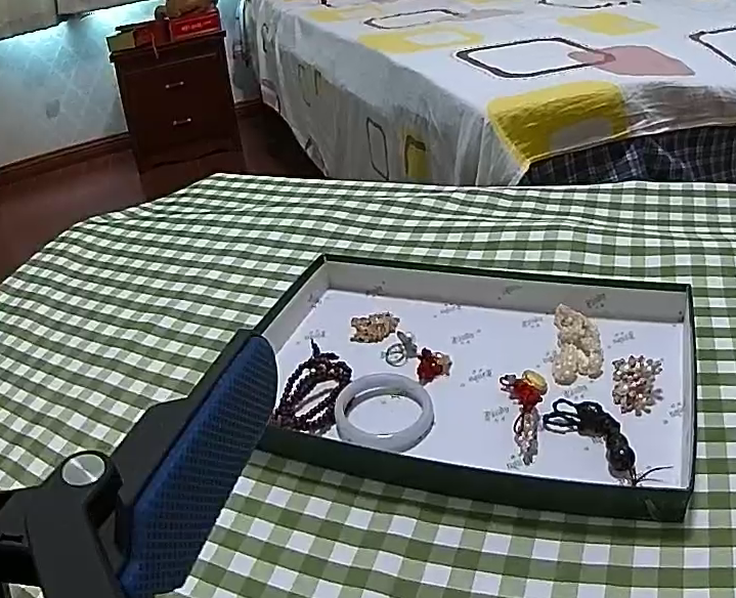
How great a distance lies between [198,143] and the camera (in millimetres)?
2395

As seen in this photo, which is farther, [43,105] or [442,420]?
[43,105]

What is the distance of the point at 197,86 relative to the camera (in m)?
2.272

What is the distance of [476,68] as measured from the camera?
37.19 inches

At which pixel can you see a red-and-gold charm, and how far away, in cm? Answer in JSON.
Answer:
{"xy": [526, 395], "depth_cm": 43.6}

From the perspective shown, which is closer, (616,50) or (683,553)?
(683,553)

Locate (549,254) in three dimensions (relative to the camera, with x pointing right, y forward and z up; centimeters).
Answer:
(17.3, 58.7, 4.1)

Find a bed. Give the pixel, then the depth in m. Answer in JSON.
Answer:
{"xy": [596, 60], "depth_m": 0.914}

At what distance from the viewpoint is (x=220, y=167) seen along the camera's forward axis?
2.283 metres

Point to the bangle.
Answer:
(386, 411)

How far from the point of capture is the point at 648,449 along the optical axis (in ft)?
1.242

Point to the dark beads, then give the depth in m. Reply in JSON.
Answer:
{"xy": [309, 390], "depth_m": 0.483}

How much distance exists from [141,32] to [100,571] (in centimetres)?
246.7

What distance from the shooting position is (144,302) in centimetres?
62.9

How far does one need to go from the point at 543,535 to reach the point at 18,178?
9.197ft

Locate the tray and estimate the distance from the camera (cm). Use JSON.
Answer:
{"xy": [473, 485], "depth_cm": 36.7}

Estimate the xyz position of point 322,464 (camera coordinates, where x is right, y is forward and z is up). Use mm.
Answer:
(-34, 419, -112)

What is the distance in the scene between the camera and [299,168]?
7.161ft

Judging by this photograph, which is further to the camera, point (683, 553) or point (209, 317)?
point (209, 317)

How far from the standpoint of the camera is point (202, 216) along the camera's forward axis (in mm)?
775

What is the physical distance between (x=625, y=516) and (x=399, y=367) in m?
0.214

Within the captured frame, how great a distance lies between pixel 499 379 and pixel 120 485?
1.293 ft

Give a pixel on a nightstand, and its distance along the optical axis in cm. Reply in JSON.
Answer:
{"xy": [176, 96], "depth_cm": 226.9}
